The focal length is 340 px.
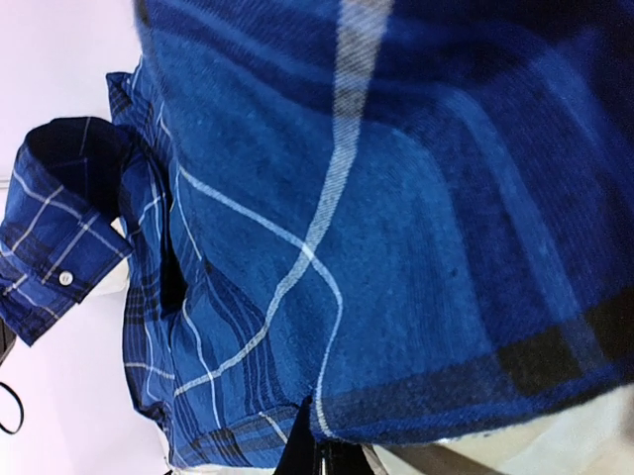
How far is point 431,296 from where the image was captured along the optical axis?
68mm

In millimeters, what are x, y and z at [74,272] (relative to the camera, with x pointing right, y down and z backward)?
(-207, 31, -235)

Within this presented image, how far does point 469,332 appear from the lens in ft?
0.202

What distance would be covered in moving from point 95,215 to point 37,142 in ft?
0.303

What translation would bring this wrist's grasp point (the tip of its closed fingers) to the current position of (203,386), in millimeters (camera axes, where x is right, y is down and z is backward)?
(-63, 28, -70)

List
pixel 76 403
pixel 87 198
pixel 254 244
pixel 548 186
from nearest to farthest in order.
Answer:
pixel 548 186 → pixel 254 244 → pixel 87 198 → pixel 76 403

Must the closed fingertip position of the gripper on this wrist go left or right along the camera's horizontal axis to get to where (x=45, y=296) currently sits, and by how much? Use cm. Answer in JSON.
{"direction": "left", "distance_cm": 23.1}

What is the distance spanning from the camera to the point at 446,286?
2.60 inches

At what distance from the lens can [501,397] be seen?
55mm

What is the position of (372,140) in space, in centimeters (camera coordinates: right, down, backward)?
(1.3, -2.3, -7.8)

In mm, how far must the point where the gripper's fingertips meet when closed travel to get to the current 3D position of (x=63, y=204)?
263

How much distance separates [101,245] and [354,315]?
254 millimetres

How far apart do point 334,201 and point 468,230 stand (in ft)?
0.120

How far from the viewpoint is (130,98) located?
0.328m

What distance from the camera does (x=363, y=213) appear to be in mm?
82

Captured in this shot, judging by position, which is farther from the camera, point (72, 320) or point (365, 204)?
point (72, 320)

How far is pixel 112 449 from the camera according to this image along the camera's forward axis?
1.850 ft

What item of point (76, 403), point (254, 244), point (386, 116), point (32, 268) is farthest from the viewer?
point (76, 403)

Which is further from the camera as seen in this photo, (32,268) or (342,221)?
(32,268)

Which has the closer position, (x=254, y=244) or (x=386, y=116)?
(x=386, y=116)

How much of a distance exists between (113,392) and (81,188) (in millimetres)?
598

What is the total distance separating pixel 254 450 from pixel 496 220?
0.456 feet

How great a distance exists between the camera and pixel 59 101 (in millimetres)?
495

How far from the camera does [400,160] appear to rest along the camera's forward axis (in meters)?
0.074

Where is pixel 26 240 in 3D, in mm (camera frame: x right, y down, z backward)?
(-246, 4, -210)

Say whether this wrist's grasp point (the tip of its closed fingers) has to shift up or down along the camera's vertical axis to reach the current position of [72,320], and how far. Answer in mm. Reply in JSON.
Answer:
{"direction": "down", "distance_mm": 139}
